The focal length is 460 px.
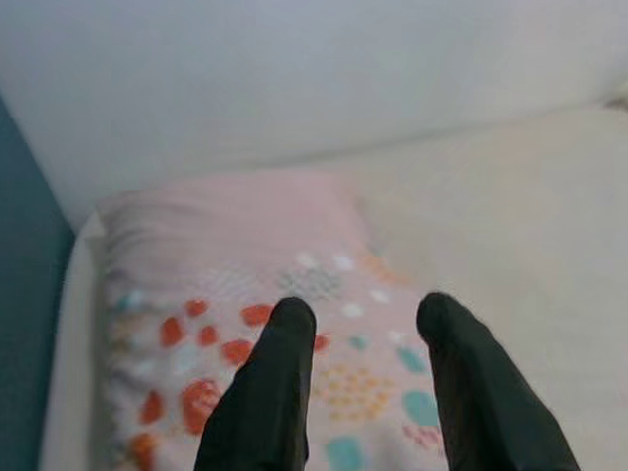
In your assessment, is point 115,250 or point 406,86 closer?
point 115,250

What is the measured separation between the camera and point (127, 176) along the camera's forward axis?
87.2 cm

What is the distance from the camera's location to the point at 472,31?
2.994 feet

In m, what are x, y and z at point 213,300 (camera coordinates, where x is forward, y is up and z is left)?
(0.445, -0.062, 0.096)

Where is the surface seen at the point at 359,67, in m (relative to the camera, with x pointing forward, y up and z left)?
(0.889, 0.322, -0.087)

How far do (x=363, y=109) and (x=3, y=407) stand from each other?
75.2 centimetres

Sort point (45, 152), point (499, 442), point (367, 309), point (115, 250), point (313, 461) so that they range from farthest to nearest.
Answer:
point (45, 152), point (115, 250), point (367, 309), point (313, 461), point (499, 442)

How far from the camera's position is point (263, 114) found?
0.884 metres

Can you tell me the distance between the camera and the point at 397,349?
0.391m

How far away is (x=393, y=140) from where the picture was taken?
99.6 cm

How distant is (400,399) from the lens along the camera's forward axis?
0.349 meters

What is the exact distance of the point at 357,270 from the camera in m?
0.482

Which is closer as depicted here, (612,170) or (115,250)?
(115,250)

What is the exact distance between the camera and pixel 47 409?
0.571m

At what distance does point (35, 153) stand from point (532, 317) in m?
0.811

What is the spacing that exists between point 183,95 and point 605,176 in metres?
0.782

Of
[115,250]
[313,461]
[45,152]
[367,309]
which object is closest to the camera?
[313,461]

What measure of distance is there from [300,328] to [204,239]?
450 mm

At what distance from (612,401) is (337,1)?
0.734 metres

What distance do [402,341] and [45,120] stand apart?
70.5 cm

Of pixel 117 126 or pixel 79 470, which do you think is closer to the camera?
pixel 79 470

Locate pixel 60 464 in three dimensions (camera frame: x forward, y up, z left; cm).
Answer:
(50.9, -25.0, 27.6)

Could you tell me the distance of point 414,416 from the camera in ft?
1.111
